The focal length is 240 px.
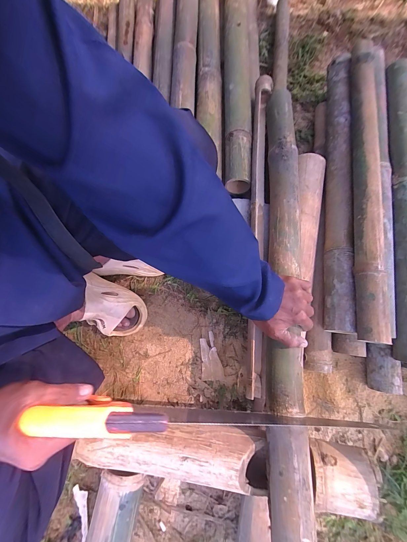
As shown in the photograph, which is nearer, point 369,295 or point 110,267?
point 369,295

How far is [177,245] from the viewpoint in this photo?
0.264 m

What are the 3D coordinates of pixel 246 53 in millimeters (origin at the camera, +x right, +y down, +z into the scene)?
(122, -613, 664)

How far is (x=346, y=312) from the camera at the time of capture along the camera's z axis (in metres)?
0.437

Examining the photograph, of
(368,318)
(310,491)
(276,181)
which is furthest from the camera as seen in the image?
(276,181)

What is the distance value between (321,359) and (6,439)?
499mm

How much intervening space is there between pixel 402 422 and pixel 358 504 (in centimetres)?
24.4

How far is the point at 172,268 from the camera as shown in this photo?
1.071ft

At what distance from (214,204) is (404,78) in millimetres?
604

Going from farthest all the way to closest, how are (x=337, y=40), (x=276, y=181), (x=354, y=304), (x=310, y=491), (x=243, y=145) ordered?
(x=337, y=40)
(x=243, y=145)
(x=276, y=181)
(x=354, y=304)
(x=310, y=491)

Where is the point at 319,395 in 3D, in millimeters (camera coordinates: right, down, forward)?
(252, 269, 510)

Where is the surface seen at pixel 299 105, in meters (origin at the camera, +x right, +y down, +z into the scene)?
(0.271, -0.466, 0.664)

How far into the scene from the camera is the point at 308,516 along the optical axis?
32.2 cm

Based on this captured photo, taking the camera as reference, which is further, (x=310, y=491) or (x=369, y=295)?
(x=369, y=295)

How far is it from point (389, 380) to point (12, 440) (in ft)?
1.917

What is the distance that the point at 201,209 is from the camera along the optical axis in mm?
235

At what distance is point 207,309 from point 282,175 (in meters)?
0.341

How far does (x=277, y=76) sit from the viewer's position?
2.280ft

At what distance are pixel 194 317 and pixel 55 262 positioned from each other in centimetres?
33.2

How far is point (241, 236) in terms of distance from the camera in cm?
29.5

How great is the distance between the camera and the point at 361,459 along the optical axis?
35.8cm

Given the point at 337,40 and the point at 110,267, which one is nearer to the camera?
the point at 110,267

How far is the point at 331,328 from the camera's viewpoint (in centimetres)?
44.6
